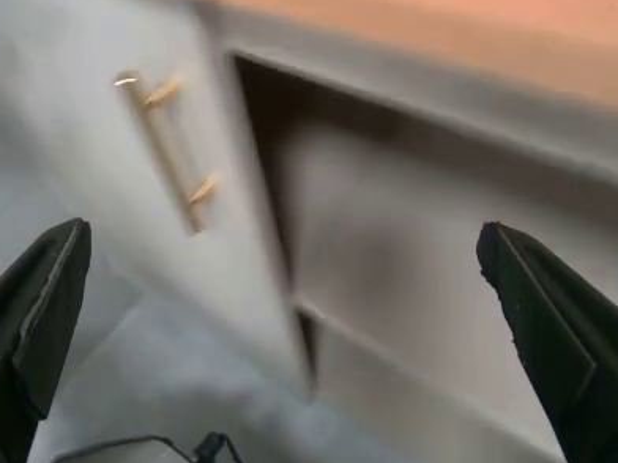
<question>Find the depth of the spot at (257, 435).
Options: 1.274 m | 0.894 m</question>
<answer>0.894 m</answer>
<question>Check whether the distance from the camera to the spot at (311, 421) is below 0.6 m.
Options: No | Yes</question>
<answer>No</answer>
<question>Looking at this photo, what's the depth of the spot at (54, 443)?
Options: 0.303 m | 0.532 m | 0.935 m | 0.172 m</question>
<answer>0.935 m</answer>
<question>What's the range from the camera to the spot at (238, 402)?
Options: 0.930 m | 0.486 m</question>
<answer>0.930 m</answer>
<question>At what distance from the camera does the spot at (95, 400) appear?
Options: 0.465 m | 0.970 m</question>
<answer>0.970 m</answer>
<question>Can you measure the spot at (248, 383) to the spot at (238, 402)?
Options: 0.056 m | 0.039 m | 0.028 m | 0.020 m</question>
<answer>0.039 m</answer>
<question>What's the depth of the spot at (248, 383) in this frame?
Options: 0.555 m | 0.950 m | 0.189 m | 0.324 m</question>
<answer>0.950 m</answer>
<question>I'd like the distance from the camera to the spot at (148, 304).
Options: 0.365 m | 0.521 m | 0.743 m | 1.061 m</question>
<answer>1.061 m</answer>
